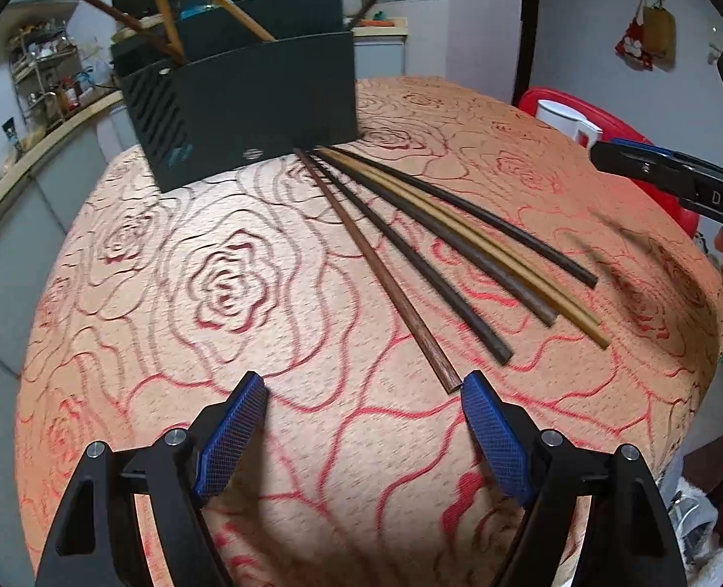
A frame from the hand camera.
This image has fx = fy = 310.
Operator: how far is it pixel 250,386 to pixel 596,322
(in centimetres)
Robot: 17.1 cm
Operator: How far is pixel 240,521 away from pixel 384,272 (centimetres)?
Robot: 13.6 cm
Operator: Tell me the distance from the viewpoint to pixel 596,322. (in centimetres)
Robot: 12.9 cm
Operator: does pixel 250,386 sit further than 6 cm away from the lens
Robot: yes
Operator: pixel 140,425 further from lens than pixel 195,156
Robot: no
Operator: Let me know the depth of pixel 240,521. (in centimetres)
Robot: 8.6 cm
